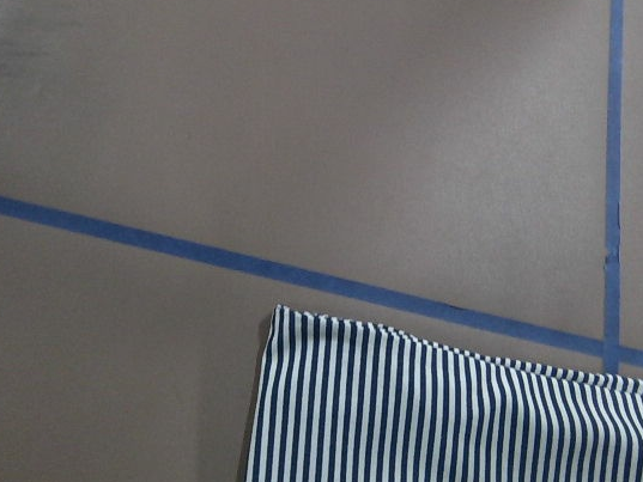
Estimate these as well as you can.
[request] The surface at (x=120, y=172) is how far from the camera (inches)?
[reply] ~12.5 in
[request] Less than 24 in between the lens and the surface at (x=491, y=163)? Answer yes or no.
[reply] Yes
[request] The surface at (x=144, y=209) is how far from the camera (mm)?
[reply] ~311 mm
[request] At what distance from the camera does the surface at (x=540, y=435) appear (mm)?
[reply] ~288 mm
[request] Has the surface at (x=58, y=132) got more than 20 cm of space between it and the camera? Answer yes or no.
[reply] Yes
